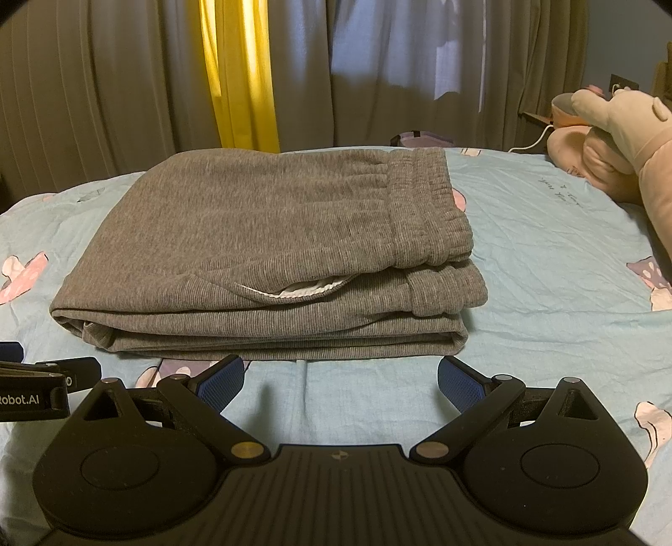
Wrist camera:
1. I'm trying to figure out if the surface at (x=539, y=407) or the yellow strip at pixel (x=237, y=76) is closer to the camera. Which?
the surface at (x=539, y=407)
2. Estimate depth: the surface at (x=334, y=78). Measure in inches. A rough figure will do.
36 in
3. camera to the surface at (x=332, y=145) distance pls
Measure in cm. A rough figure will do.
107 cm
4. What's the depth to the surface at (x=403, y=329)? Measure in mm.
151 mm
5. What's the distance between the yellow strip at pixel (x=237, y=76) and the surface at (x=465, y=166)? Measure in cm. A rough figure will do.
91 cm
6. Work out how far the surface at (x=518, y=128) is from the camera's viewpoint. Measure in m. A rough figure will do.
1.19 m
